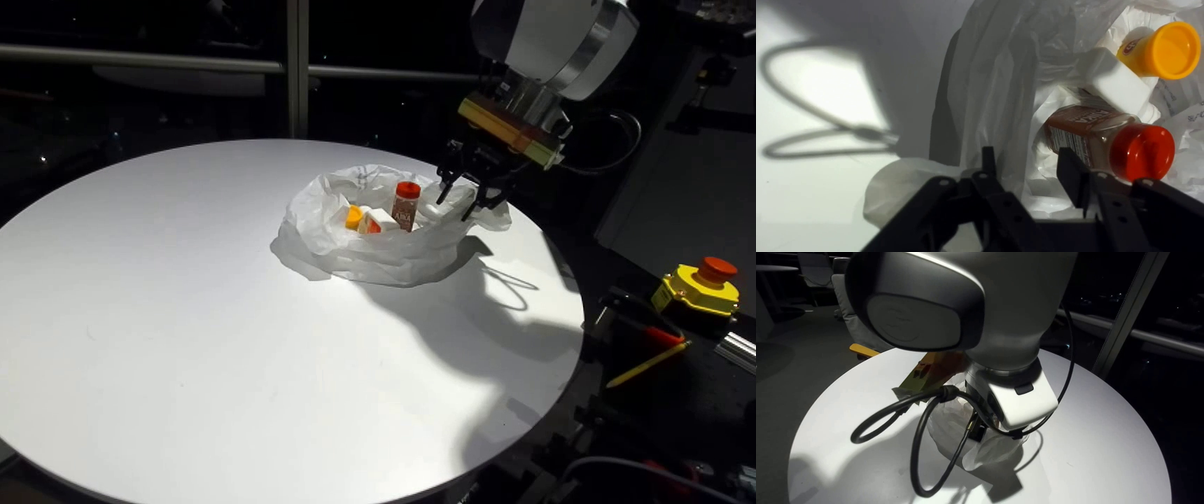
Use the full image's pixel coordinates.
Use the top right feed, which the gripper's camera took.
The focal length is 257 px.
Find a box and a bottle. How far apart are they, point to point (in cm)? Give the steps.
Box: at (1120, 82), depth: about 22.2 cm
Bottle: at (1079, 133), depth: about 22.1 cm
Offset in the image plane: about 5.7 cm
Depth offset = 22.2 - 22.1 = 0.1 cm
Straight-line distance = sqrt(offset in the image plane^2 + depth offset^2) = sqrt(5.7^2 + 0.1^2) = 5.7 cm
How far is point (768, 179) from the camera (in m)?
0.21
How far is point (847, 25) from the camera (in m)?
0.20
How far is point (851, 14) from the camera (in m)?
0.20
